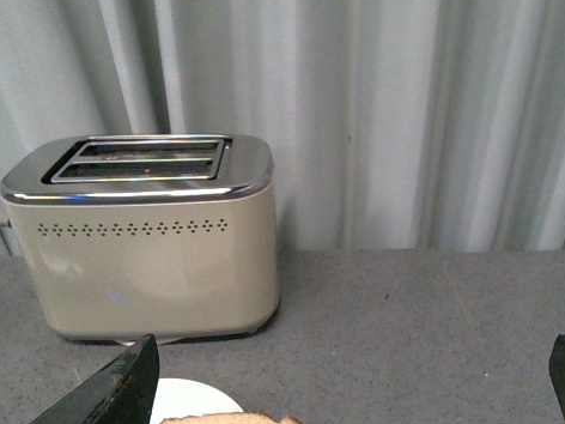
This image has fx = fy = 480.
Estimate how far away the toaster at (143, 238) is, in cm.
44.4
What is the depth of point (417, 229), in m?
0.673
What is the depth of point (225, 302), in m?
0.480
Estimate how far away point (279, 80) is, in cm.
58.1
